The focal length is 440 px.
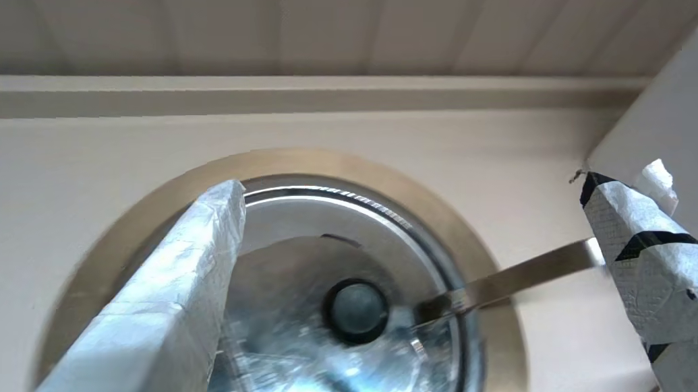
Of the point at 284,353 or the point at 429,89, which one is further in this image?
the point at 429,89

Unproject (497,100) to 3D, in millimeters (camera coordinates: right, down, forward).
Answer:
(137, -88, 394)

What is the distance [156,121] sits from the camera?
337 millimetres

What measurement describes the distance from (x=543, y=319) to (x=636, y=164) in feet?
0.45

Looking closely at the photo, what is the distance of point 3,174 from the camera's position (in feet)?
0.98

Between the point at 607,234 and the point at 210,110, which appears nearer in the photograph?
the point at 607,234

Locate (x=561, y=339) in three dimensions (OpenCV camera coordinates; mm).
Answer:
(152, 103, 297)

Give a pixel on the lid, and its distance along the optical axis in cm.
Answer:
(285, 253), 30.1 cm

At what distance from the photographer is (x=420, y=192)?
34.2 cm

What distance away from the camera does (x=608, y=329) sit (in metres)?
0.30

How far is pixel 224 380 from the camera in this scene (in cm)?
25.8

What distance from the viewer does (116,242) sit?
28.5 cm

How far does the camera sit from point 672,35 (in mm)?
381

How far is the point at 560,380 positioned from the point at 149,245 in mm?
287

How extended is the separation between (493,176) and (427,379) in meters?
0.18

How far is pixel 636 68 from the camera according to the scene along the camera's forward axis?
1.364 feet

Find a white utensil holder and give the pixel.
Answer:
(676, 159)

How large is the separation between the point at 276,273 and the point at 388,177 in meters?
0.12

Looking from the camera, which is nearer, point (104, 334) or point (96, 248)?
point (104, 334)
